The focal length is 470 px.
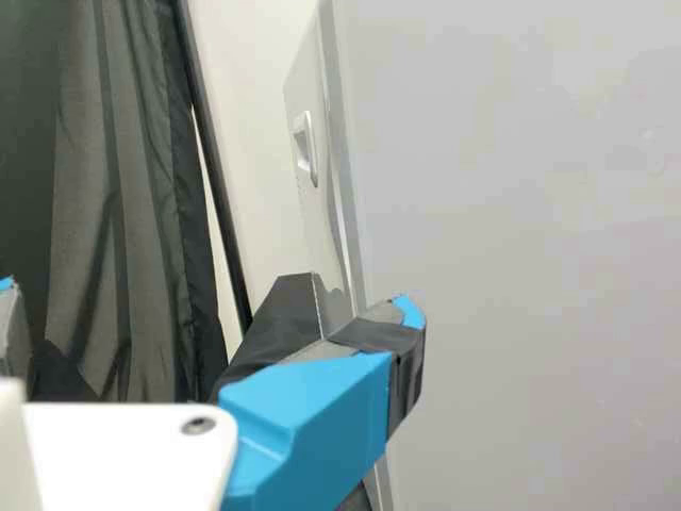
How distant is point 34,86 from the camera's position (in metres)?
0.749

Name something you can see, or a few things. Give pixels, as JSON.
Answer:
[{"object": "pale grey panel", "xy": [512, 213]}]

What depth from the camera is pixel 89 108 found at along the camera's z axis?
0.750 meters

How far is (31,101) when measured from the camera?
0.751 m
